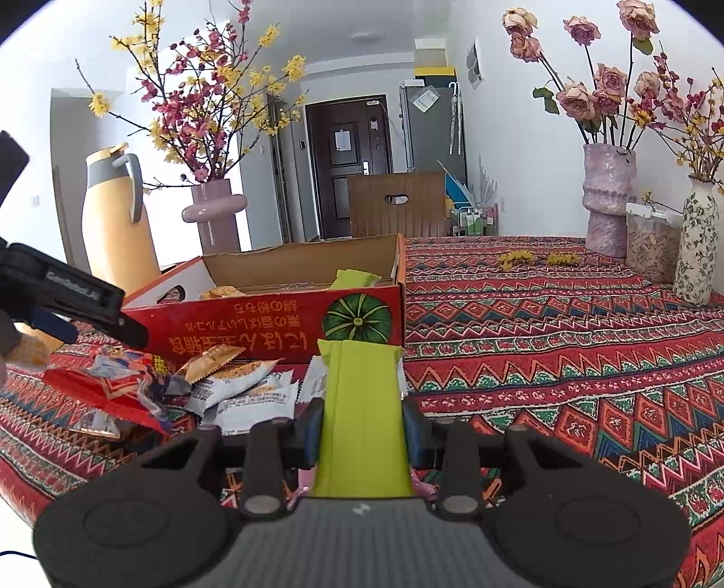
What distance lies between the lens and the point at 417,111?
2.627m

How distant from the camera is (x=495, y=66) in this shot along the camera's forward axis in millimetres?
1373

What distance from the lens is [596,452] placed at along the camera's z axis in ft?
0.529

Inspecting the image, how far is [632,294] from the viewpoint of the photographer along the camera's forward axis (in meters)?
0.372

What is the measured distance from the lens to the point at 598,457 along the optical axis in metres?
0.157

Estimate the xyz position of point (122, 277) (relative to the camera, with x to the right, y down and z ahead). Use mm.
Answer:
(-419, -85, 474)

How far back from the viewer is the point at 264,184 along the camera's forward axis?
3.151 meters

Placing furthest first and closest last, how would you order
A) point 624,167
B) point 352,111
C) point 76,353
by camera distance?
point 352,111 > point 624,167 > point 76,353

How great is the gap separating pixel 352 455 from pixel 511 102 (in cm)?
185.2

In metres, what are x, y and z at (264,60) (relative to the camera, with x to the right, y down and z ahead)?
(-1.113, -2.994, 2.778)

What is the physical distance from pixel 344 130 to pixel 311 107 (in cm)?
59.7

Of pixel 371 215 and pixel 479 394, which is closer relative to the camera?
pixel 479 394

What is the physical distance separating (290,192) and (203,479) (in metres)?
4.132

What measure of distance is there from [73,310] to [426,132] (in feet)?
10.576

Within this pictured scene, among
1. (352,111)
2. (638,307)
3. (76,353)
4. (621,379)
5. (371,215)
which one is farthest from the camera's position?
(352,111)

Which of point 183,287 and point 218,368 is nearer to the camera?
point 218,368

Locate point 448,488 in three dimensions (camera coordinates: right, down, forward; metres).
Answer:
(0.017, 0.033, 0.061)

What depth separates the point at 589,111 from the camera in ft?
1.254

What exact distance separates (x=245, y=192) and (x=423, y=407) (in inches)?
119.58

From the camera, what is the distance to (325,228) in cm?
487.5

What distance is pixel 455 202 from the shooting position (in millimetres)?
2233

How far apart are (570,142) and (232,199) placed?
1.075 metres

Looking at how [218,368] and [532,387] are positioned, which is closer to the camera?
[532,387]
